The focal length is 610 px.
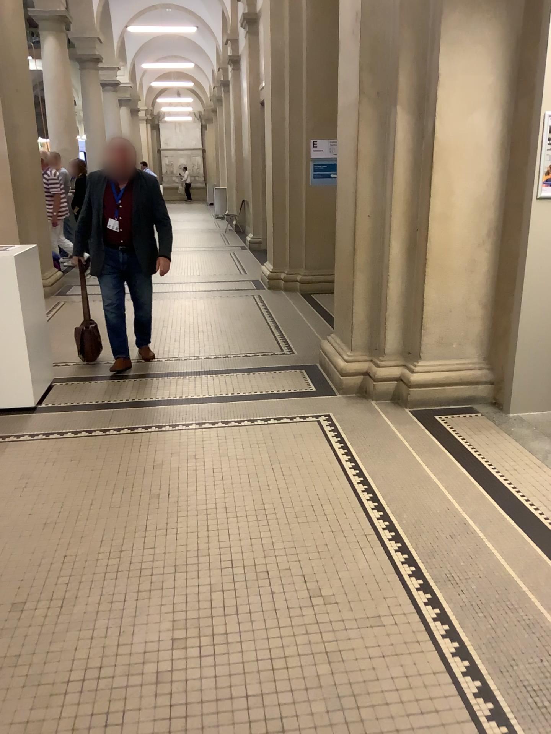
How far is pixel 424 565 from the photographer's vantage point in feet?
7.68

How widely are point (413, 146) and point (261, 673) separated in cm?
306

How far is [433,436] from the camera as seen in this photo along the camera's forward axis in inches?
139

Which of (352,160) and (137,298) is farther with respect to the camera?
(137,298)

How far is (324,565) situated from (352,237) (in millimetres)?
2467

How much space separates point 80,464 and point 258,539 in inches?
46.7

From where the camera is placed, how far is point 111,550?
247cm

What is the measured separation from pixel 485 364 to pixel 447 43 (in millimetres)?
1912

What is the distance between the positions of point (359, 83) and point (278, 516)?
266 centimetres

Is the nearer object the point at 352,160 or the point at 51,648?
the point at 51,648

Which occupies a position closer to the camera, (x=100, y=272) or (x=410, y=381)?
(x=410, y=381)

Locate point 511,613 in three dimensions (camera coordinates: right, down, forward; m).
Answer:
(0.80, 0.85, 2.09)

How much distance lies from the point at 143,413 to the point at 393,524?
189 cm

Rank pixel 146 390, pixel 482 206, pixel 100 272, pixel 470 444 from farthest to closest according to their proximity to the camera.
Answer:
1. pixel 100 272
2. pixel 146 390
3. pixel 482 206
4. pixel 470 444

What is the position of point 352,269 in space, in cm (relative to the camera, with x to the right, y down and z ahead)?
(53, -66, 421)

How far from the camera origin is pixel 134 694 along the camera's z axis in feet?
5.86

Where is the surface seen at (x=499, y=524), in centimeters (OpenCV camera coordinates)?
(95, 68, 261)

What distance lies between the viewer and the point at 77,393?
425cm

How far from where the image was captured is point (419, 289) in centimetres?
391

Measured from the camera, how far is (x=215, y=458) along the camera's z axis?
3264mm

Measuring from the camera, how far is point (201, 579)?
2.29m

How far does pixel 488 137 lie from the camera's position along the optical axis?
3533mm

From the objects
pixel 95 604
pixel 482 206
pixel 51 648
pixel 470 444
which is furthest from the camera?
pixel 482 206
